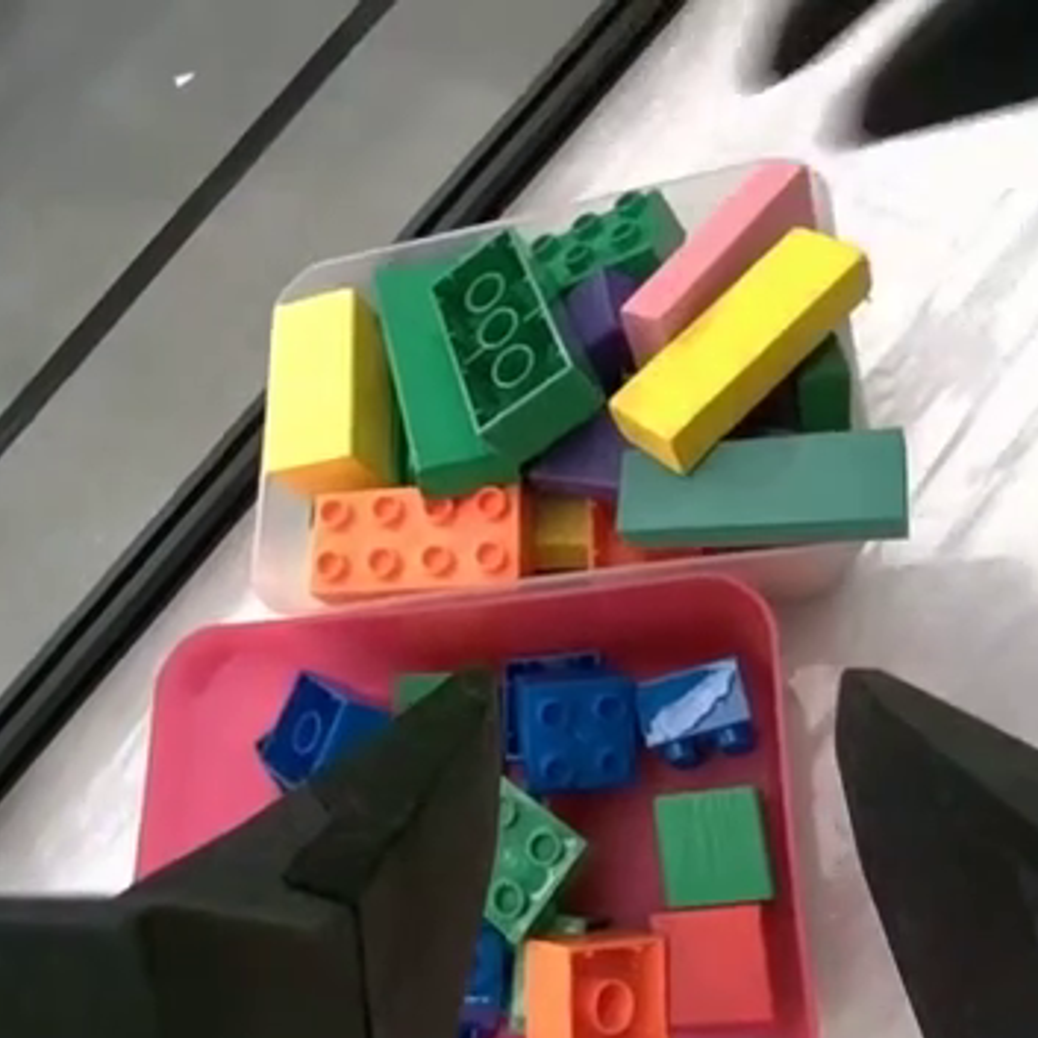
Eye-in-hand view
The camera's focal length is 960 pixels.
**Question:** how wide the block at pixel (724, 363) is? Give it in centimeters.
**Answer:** around 2.7 centimeters

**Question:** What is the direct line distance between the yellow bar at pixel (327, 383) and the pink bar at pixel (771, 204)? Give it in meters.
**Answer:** around 0.144 meters

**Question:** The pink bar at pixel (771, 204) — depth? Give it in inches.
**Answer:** around 10.7 inches

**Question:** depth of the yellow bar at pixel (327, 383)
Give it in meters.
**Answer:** around 0.299 meters

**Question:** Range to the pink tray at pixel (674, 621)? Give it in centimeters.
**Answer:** around 27.3 centimeters

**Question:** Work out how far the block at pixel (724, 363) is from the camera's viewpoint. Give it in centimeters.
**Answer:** around 24.4 centimeters

